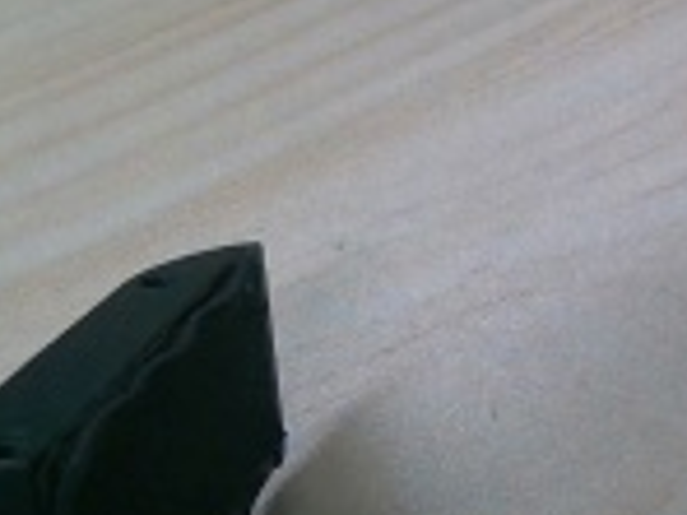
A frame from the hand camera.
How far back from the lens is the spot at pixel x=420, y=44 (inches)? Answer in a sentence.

The camera is separated from the spot at pixel x=420, y=44 by 5.2 in.

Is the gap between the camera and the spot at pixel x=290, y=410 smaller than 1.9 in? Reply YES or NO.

NO

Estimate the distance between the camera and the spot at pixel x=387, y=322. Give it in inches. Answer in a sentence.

In this image, the depth of the spot at pixel x=387, y=322 is roughly 4.5 in.

